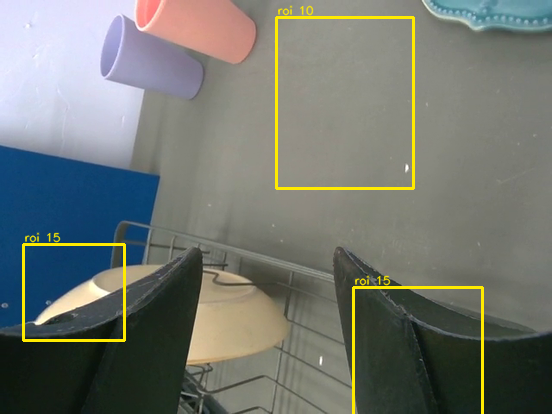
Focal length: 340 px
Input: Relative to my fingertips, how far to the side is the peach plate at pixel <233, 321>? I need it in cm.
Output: left 3 cm
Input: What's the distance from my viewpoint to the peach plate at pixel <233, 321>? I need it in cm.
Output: 24 cm
